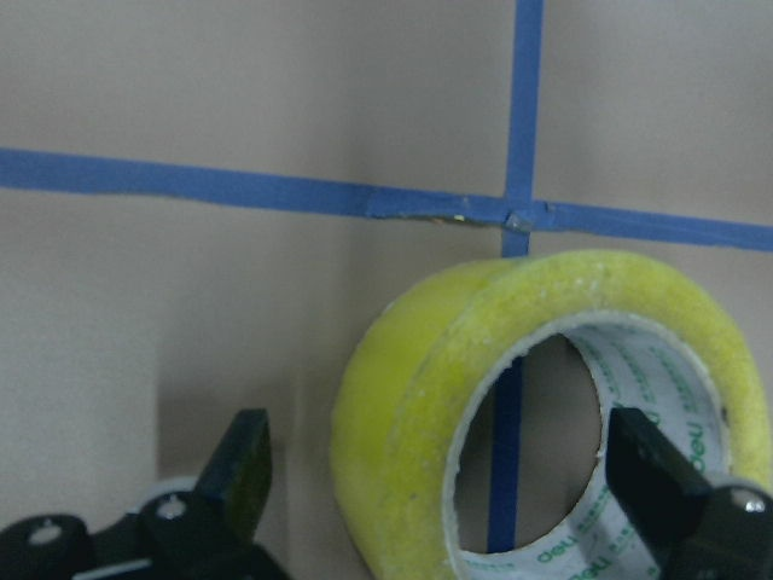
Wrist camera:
Operator: left or right of the jaws: the tape at (661, 349)
Robot: Right.
